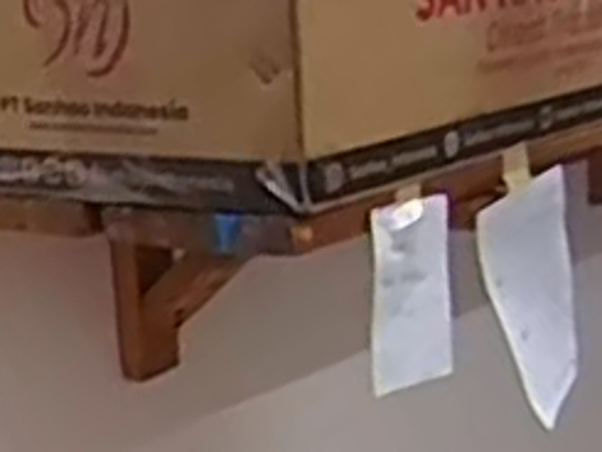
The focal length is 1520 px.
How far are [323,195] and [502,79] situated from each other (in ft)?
0.602

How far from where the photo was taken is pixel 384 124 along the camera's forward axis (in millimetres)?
825

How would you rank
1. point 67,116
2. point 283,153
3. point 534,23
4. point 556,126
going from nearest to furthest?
point 283,153, point 67,116, point 534,23, point 556,126

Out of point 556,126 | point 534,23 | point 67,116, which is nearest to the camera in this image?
point 67,116

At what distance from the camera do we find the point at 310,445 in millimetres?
1313

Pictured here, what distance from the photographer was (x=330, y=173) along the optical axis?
2.612 feet

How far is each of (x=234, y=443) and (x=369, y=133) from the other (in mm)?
530

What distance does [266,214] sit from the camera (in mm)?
796

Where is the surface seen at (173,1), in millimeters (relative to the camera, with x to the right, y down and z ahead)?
(-67, -119, 797)

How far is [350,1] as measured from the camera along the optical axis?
0.784m

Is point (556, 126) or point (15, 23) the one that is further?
point (556, 126)

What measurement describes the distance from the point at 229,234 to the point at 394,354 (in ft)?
0.416

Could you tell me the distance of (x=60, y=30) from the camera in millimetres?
851

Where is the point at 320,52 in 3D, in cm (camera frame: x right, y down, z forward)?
(1.0, -8.8, 77.3)

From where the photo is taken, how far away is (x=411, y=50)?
2.718 ft

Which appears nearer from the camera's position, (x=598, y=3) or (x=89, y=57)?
(x=89, y=57)

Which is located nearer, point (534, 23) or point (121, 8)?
point (121, 8)

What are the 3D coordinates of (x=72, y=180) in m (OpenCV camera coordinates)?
(-0.133, -0.027, 0.876)

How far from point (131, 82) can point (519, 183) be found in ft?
0.856

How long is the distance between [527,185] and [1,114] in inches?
12.73

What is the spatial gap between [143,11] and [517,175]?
271 mm

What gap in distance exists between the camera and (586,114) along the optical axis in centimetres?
107.7

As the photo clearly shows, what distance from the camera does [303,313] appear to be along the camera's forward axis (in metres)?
1.217
